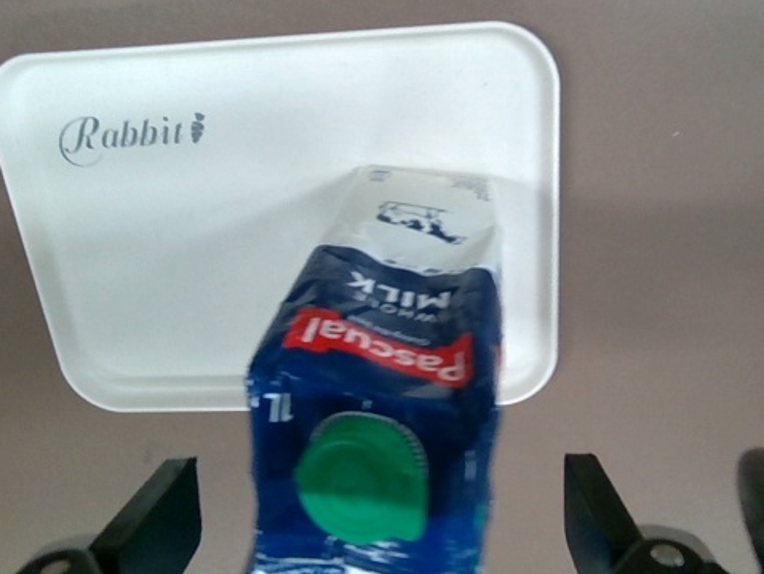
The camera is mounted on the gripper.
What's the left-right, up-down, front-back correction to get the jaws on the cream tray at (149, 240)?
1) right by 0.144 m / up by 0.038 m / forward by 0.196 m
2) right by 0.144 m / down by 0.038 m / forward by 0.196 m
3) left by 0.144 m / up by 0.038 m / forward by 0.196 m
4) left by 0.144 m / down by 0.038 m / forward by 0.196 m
3) left by 0.144 m / up by 0.038 m / forward by 0.196 m
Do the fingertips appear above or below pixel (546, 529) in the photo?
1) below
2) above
2) above
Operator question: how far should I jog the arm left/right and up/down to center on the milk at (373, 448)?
left by 0.002 m / up by 0.008 m
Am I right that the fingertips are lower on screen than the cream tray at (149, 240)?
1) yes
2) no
1) yes
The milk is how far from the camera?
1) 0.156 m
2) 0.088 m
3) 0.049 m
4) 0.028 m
1) 0.156 m
